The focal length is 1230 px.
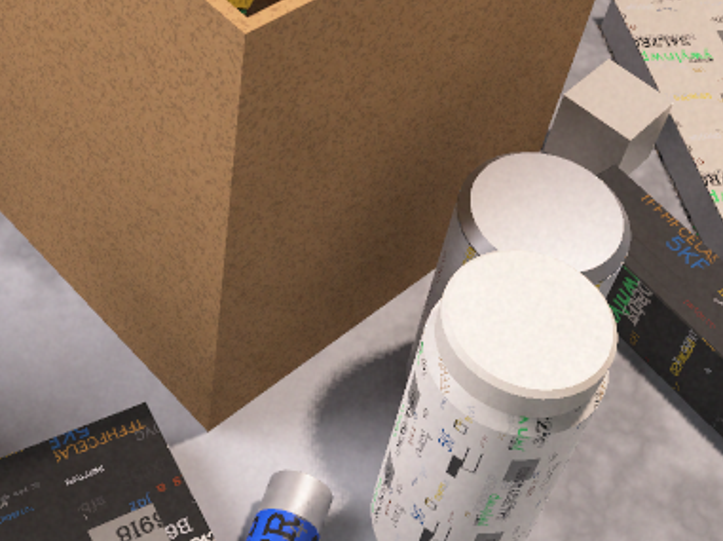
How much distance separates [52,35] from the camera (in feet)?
1.429

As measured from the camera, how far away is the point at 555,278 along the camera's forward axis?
0.404m

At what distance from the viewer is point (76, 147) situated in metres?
0.469

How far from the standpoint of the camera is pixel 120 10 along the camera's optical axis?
15.33 inches

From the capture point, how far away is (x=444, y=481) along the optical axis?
0.423 m

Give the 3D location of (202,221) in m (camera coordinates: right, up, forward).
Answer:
(-0.054, 0.017, 0.422)

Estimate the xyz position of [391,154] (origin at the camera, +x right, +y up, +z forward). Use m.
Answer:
(0.012, 0.044, 0.465)

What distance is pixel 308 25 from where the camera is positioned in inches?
14.30

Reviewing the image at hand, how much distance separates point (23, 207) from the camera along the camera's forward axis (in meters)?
0.545

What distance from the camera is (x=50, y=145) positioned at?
0.487 m

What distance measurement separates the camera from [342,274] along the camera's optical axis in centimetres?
50.8
